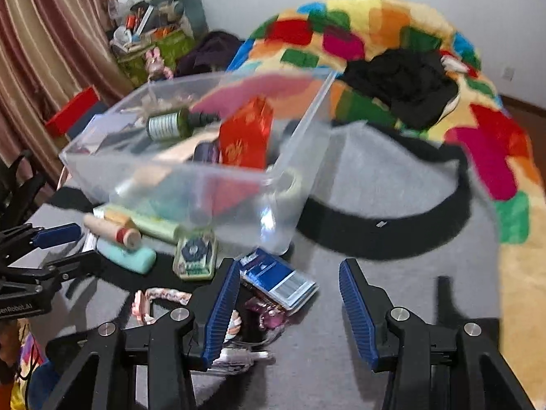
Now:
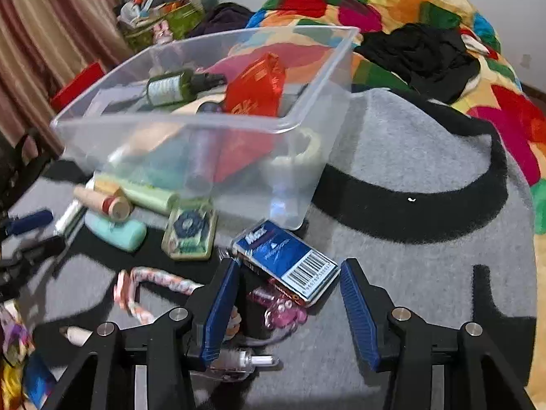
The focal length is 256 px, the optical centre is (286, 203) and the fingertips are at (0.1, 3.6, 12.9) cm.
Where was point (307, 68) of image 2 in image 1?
[292, 100]
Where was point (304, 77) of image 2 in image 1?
[289, 111]
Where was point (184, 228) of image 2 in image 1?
[191, 254]
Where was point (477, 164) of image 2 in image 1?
[443, 188]
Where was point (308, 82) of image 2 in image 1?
[293, 122]
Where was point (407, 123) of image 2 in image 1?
[381, 155]
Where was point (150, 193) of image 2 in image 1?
[157, 224]
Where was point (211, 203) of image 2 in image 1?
[212, 232]
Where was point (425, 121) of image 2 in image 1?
[397, 151]
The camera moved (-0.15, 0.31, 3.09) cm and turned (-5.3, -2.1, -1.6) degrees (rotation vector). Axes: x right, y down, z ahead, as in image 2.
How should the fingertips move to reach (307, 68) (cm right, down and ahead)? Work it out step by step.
In image 1: (292, 100)
Lens distortion: too large to triangulate
Depth ≈ 21.6 cm
Right of the camera ≈ 1.9 cm
Down from the camera ≈ -12.7 cm
Offset = (right, down, depth) - fingertips = (1.9, -12.7, 21.6) - (0.1, 3.6, 12.9) = (1.8, -16.3, 8.7) cm
If I closed now, would that point be between the fingertips? no
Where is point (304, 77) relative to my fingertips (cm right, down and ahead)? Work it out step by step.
In image 1: (289, 111)
Lens distortion: too large to triangulate
Depth ≈ 22.5 cm
Right of the camera ≈ 1.7 cm
Down from the camera ≈ -12.1 cm
Offset = (right, down, depth) - fingertips = (1.7, -12.1, 22.5) - (0.1, 3.6, 12.9) = (1.6, -15.7, 9.6) cm
If I closed now, would that point be between the fingertips? no
